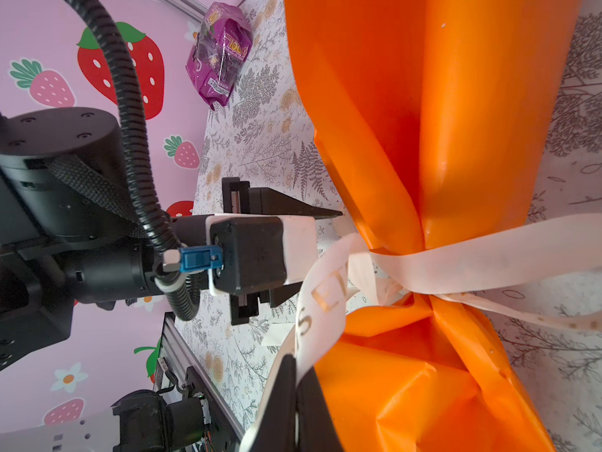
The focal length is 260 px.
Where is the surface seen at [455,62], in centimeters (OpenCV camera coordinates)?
(6.8, -6.8, 11.5)

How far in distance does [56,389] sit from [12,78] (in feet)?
1.965

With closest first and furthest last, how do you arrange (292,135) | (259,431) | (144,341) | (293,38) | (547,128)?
(259,431) → (293,38) → (547,128) → (292,135) → (144,341)

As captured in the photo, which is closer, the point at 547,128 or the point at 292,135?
the point at 547,128

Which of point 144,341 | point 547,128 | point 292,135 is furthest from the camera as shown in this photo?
point 144,341

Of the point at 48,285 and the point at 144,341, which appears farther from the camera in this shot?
the point at 144,341

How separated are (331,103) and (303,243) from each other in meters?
0.065

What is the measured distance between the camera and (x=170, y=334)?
654mm

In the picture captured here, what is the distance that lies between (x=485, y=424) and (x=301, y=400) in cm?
14.5

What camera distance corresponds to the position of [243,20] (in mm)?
504

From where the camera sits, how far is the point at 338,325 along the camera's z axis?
97 mm

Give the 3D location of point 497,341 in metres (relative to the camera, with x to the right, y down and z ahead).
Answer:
(0.104, 0.057, 0.141)

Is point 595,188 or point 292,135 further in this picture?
point 292,135

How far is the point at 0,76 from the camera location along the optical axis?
1.505 feet

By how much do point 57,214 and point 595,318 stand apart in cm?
29.9

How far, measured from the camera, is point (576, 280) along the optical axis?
15.5 centimetres

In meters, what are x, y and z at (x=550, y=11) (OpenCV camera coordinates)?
(0.108, -0.088, 0.114)

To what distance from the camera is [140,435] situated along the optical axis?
369 mm

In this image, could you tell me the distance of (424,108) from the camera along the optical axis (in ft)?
0.434

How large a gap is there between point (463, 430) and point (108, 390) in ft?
2.592

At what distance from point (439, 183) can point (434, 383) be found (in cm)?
10.1

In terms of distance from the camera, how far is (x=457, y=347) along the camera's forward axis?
150 mm

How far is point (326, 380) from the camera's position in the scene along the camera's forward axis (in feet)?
0.516
